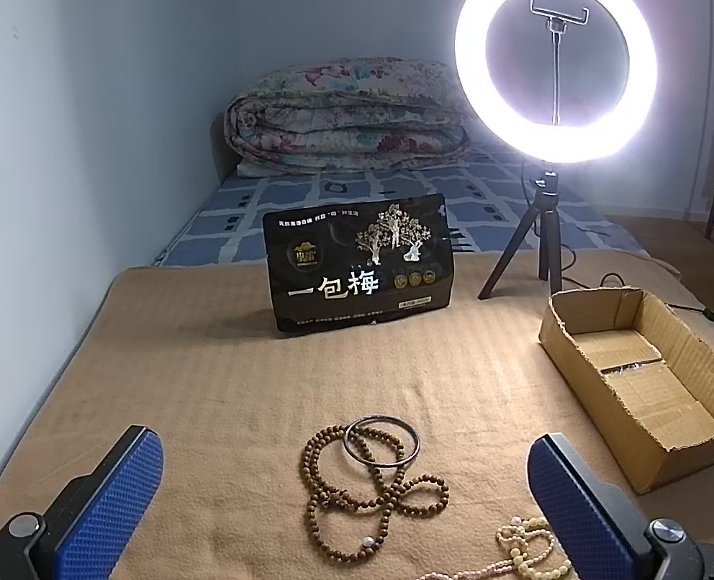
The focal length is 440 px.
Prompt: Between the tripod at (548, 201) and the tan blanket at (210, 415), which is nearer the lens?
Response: The tan blanket

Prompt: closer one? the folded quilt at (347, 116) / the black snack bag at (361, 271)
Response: The black snack bag

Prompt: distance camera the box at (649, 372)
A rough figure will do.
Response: 454 millimetres

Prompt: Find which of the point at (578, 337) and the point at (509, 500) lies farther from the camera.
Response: The point at (578, 337)

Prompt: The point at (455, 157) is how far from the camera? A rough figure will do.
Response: 1291 millimetres

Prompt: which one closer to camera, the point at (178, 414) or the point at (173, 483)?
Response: The point at (173, 483)

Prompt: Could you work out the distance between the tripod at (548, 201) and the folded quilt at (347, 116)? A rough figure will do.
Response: 807 millimetres

